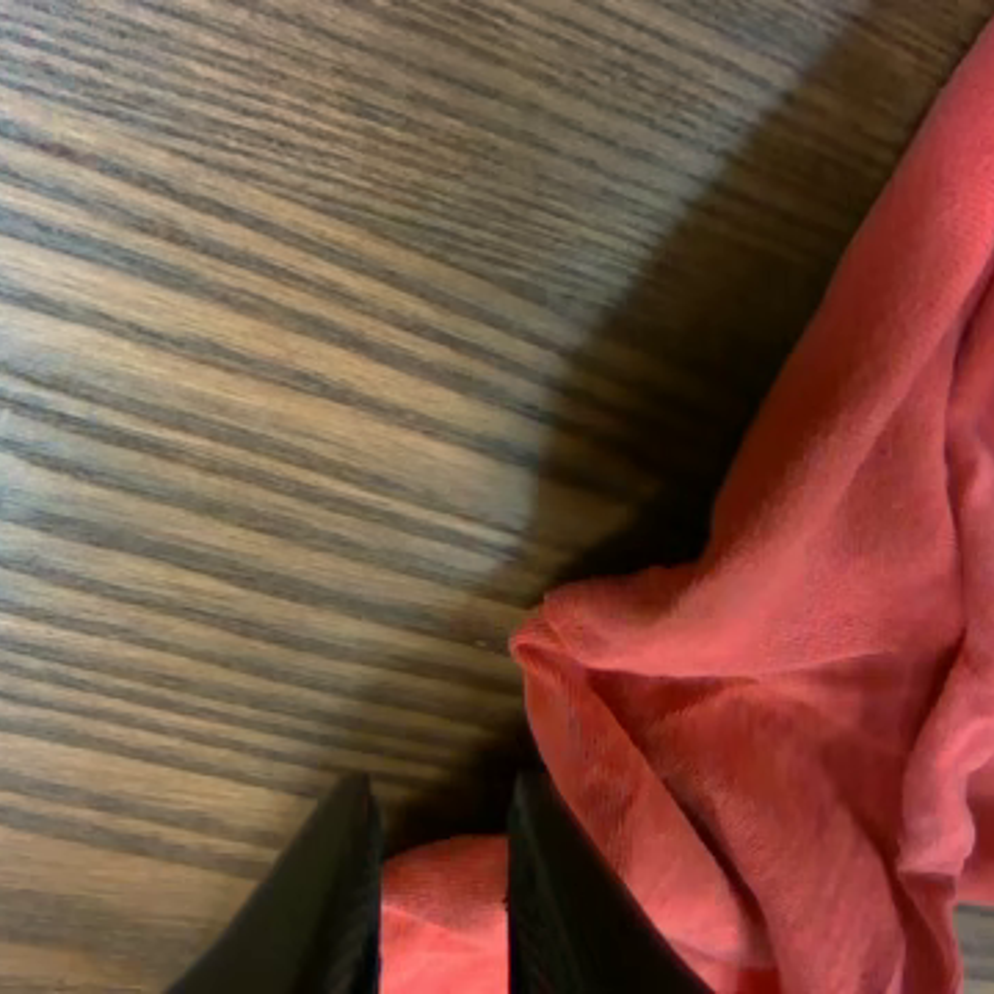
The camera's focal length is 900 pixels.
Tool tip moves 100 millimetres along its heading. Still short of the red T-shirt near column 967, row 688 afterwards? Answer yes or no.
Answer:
No
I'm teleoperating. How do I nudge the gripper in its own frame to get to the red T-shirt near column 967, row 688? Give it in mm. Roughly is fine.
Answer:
Right 87 millimetres; down 21 millimetres; forward 49 millimetres
